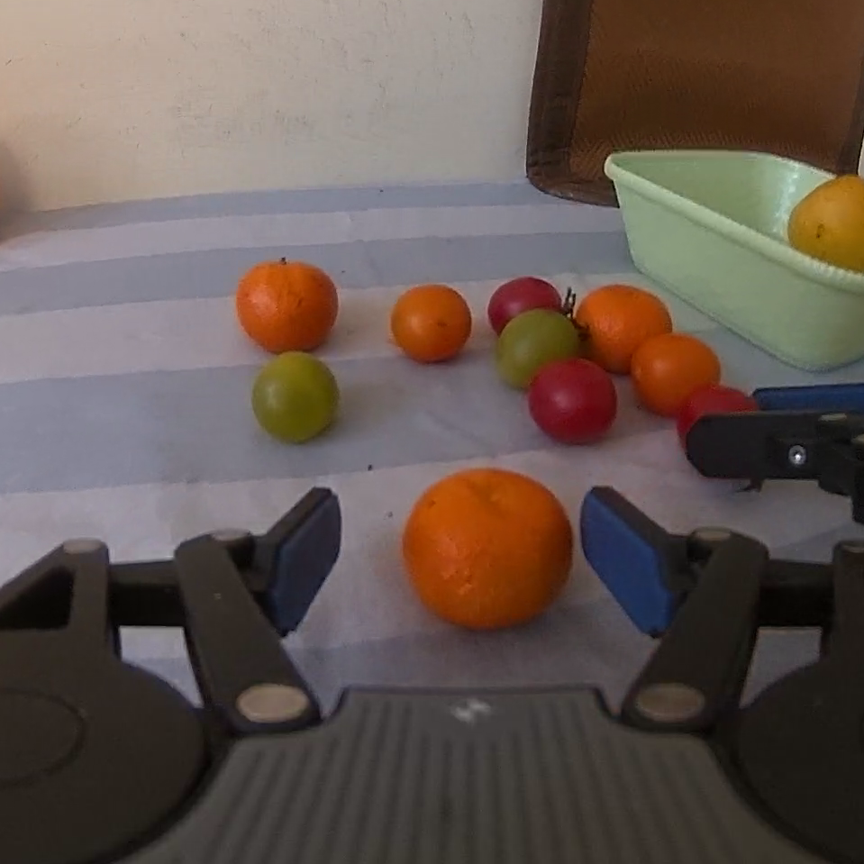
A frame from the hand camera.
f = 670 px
**Question:** Suppose the gripper picks items starting from the bottom of the frame and working up. Which of the green fruit at <296, 392> or the yellow fruit at <841, 221> does it pick second?
a) the yellow fruit
b) the green fruit
**Answer:** a) the yellow fruit

**Question:** If the robot exchanged the positions of the green fruit at <296, 392> and the yellow fruit at <841, 221>, would the green fruit at <296, 392> appear on the left or right of the yellow fruit at <841, 221>?
a) left
b) right
**Answer:** b) right

**Question:** Of the green fruit at <296, 392> and the yellow fruit at <841, 221>, is the yellow fruit at <841, 221> the one that isn't nearer the camera?
a) yes
b) no
**Answer:** a) yes

**Question:** A hand sweeping in sideways from the right side of the frame would come level with which one first, the green fruit at <296, 392> or the yellow fruit at <841, 221>?
a) the green fruit
b) the yellow fruit
**Answer:** b) the yellow fruit

**Question:** After rotating the image 180 degrees, would the yellow fruit at <841, 221> be shown higher than the green fruit at <296, 392>?
a) yes
b) no
**Answer:** b) no

